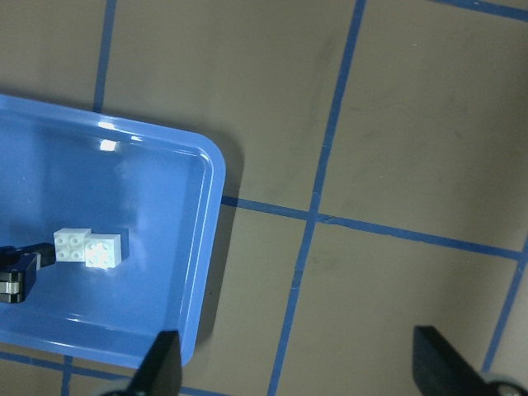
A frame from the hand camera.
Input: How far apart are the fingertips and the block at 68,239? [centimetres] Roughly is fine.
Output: 33
